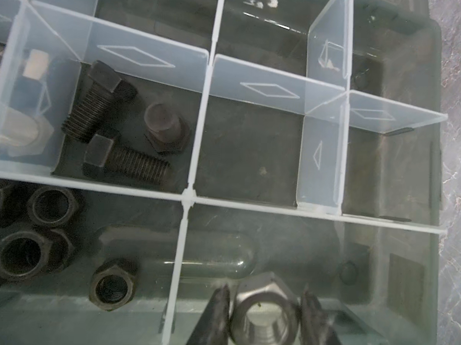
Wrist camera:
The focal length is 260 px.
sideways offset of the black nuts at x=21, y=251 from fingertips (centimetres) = left: 11.3
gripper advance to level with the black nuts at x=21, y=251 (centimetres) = 2.8
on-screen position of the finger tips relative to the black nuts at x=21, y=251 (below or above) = below
